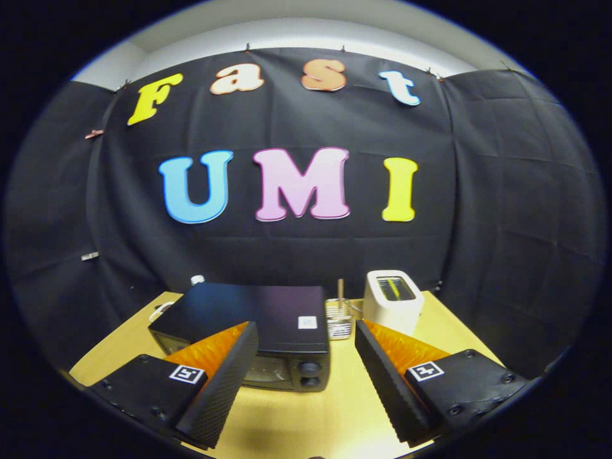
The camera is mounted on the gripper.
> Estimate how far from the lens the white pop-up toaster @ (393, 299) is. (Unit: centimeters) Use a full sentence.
Along the camera's viewing axis, the white pop-up toaster @ (393, 299) is 45 centimeters out.
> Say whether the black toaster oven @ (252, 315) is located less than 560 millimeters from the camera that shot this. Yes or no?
Yes
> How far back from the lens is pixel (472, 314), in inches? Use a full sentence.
Seen from the camera, pixel (472, 314) lies at a depth of 29 inches.
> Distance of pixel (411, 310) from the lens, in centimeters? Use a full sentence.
From the viewpoint of this photo, pixel (411, 310) is 41 centimeters away.
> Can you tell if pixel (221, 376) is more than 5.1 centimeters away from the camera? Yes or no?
Yes
